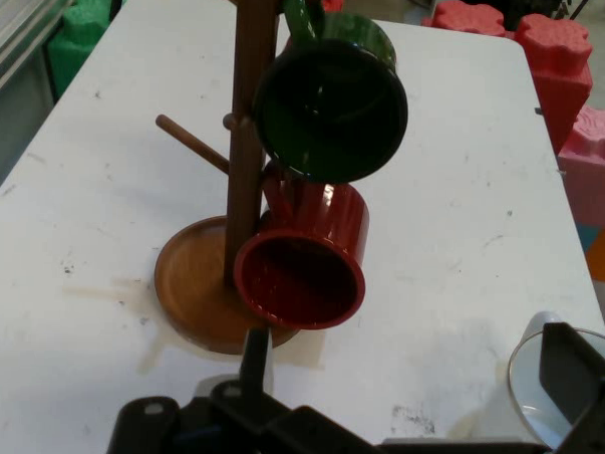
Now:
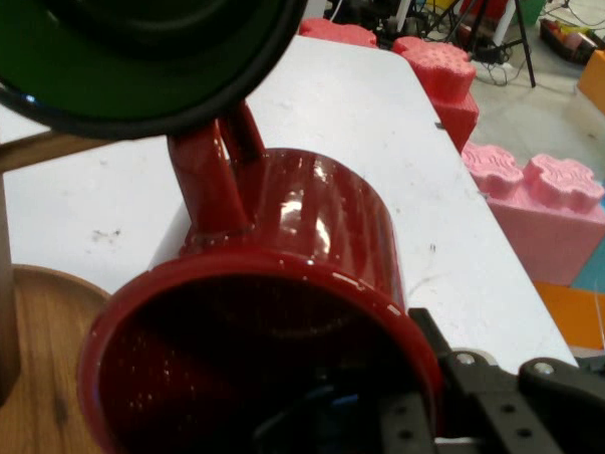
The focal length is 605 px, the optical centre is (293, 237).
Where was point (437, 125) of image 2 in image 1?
[537, 110]
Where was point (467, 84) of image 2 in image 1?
[583, 60]
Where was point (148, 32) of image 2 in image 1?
[335, 120]
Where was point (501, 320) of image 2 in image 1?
[548, 267]
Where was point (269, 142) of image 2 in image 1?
hidden
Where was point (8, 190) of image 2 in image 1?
hidden
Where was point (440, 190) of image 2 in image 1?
[526, 168]
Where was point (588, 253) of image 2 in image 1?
out of view
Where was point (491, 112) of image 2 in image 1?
out of view
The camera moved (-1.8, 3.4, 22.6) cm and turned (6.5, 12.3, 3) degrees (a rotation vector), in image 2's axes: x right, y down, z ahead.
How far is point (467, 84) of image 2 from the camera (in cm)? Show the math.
Match in image 1: (583, 60)
Lens distortion: small
With the camera's turn undone = (583, 60) rotated by (-6.5, -12.3, -3) degrees = (424, 132)
Shift in y = 132 - 84 = 48 px
Pixels from centre = 132 - 237 = -105 px
Depth = (focal length · move down - pixels from centre · move ahead) / shift = (605 · 3.4 - (-105) · 22.6) / 48 = (2057 - (-2373)) / 48 = 4430 / 48 = 92.3 cm
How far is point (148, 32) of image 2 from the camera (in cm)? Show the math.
Match in image 1: (335, 120)
Lens distortion: small
With the camera's turn undone = (335, 120) rotated by (-6.5, -12.3, -3) degrees = (200, 191)
Shift in y = 191 - 32 = 159 px
Pixels from centre = 191 - 237 = -46 px
Depth = (focal length · move down - pixels from centre · move ahead) / shift = (605 · 3.4 - (-46) · 22.6) / 159 = (2057 - (-1039.6)) / 159 = 3096.6 / 159 = 19.5 cm
